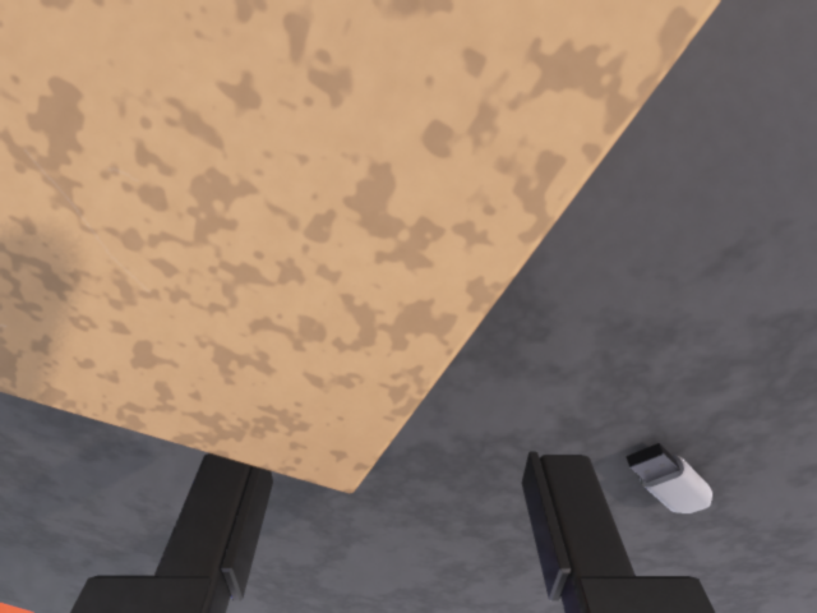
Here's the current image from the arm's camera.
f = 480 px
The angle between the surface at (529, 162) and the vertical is 90 degrees.
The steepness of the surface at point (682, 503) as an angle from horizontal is 1 degree.
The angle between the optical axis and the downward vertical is 38 degrees.
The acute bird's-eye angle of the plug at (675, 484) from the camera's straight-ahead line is 47 degrees.
